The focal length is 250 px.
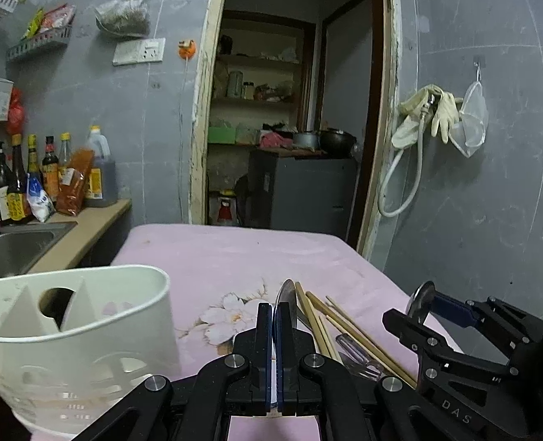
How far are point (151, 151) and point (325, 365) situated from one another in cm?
81.4

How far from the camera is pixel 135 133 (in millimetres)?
691

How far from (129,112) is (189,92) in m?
0.20

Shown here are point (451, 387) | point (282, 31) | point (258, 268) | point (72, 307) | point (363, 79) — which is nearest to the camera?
point (451, 387)

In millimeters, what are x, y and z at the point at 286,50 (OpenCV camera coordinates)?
(129, -1470, 1817)

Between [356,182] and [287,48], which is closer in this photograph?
[356,182]

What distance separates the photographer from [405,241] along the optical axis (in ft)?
3.15

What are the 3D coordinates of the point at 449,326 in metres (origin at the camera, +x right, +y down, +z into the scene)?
(0.638, 0.360, 0.680)

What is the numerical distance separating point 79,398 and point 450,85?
45.16 inches

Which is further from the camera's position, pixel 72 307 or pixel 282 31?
pixel 282 31

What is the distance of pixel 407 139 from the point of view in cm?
79.2

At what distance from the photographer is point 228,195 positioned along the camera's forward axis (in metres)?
1.95

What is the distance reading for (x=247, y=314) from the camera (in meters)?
0.29

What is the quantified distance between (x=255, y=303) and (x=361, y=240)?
868 mm

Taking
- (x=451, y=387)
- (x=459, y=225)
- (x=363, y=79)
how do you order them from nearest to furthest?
(x=451, y=387) < (x=459, y=225) < (x=363, y=79)

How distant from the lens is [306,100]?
192.2 centimetres

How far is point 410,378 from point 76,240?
62.5 cm

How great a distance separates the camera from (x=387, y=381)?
5.9 cm

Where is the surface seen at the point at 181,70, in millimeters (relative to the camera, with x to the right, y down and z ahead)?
(-279, -483, 666)

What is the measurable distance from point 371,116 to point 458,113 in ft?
1.36

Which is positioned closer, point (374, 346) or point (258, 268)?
point (374, 346)

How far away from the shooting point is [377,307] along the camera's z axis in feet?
1.07

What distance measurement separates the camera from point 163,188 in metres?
0.78
